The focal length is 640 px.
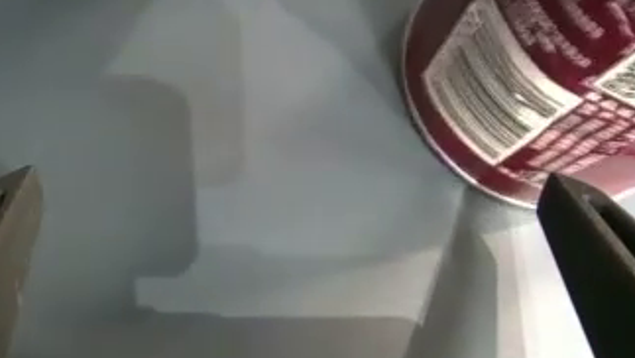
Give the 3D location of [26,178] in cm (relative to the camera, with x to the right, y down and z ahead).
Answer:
(-5.4, 0.0, 11.5)

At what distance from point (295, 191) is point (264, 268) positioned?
0.019 m

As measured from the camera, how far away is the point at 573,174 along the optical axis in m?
0.132

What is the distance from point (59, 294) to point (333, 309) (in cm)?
5.9

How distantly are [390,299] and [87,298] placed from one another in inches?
2.56

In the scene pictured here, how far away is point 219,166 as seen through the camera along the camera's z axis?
0.478 ft

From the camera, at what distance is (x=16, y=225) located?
0.109m

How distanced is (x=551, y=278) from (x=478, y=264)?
17mm

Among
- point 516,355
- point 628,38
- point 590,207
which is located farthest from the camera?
point 516,355

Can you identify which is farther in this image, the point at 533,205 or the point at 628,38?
the point at 533,205

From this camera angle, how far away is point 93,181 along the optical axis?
0.463ft

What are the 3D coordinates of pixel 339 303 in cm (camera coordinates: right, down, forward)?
(0.4, 2.7, 13.9)

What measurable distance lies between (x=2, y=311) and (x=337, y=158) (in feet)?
0.258

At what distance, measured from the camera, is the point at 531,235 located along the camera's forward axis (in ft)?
0.491

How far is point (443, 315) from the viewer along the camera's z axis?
5.53 inches

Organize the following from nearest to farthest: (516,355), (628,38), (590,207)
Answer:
1. (628,38)
2. (590,207)
3. (516,355)

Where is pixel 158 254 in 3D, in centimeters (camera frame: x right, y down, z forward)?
(-3.5, 1.7, 13.8)

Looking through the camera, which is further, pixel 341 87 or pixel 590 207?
pixel 341 87

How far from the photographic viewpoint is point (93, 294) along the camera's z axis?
0.134 metres

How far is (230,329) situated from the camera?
0.134m

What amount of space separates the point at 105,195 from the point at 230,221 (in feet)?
0.095

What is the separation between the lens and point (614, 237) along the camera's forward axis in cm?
11.1

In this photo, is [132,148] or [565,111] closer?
[565,111]
